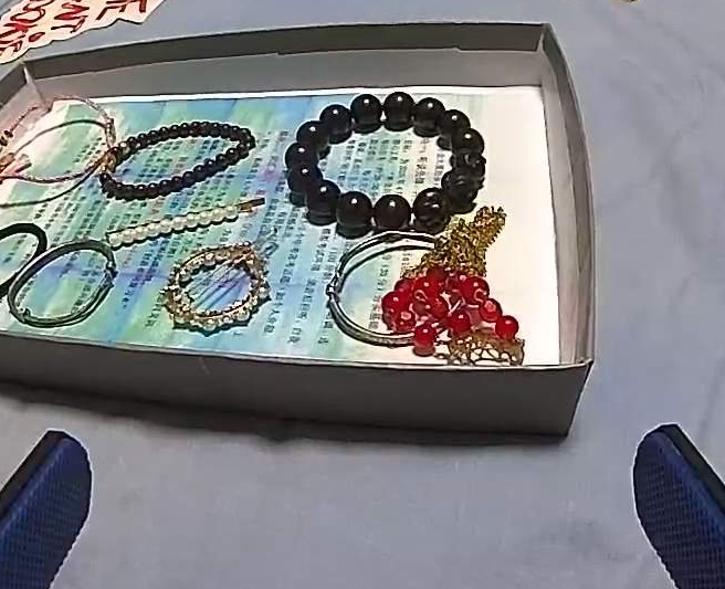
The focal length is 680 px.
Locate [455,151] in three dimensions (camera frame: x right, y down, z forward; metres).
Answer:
(0.038, -0.058, 0.270)

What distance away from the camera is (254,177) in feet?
0.951

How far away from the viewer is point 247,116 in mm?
323

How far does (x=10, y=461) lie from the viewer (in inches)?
8.12

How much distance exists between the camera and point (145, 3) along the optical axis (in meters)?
0.433

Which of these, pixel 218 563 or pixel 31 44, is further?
pixel 31 44

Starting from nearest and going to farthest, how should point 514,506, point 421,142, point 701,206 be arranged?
point 514,506
point 701,206
point 421,142

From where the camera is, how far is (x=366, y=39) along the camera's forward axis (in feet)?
1.011

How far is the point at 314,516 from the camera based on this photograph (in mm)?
184

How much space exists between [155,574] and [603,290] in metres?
0.171

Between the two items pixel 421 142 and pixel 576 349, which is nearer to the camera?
pixel 576 349

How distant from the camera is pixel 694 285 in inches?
8.74

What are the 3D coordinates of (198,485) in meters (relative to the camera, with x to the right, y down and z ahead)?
(-0.049, 0.058, 0.195)

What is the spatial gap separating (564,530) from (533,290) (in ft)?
0.283

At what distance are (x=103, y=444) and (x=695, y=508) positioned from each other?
17.7 centimetres

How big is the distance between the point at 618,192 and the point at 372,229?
10.0 centimetres

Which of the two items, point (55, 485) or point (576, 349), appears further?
point (576, 349)

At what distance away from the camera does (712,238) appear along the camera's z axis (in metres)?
0.235

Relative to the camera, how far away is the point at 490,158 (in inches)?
10.88

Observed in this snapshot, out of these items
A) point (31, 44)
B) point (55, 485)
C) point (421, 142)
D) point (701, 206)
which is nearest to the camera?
point (55, 485)

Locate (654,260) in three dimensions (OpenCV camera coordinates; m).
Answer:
(0.106, -0.011, 0.231)

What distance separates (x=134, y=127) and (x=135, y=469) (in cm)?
19.8

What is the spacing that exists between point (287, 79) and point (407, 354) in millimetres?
175
